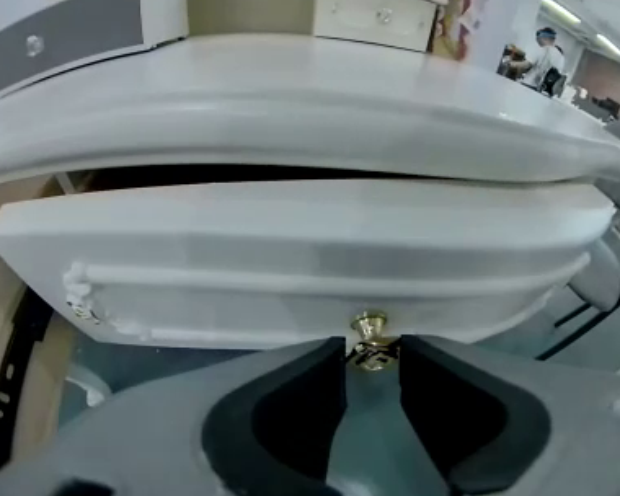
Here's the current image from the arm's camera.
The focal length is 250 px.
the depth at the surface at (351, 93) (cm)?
8.1
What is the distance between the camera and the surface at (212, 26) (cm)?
27.7
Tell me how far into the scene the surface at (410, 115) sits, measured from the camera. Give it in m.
0.080
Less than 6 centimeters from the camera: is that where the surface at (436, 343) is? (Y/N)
N
